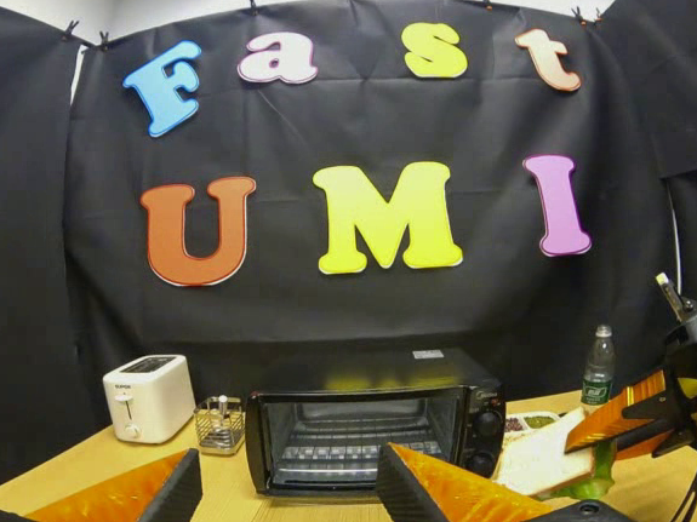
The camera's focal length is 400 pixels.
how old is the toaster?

Can't tell its age from the photo.

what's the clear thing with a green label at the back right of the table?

a plastic bottle

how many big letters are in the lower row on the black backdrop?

There are three letters in the lower row.

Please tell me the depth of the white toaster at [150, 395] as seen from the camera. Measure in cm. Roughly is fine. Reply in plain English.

The depth at the white toaster at [150, 395] is 58 cm.

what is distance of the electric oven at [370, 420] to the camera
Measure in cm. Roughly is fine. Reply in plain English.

From where the picture was taken, the electric oven at [370, 420] is about 64 cm away.

